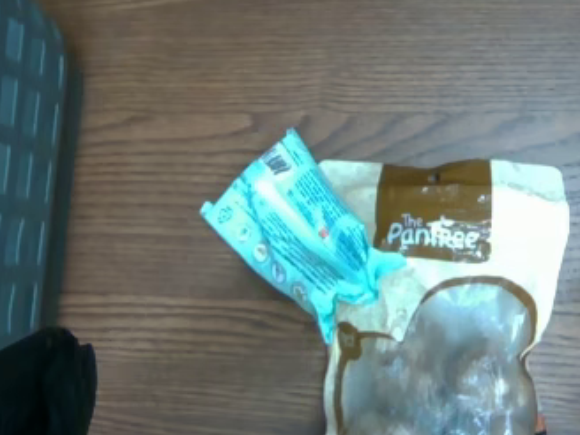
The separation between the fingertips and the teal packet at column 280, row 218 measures 0.244 meters.
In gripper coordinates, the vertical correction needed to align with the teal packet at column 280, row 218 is 0.106 meters down.
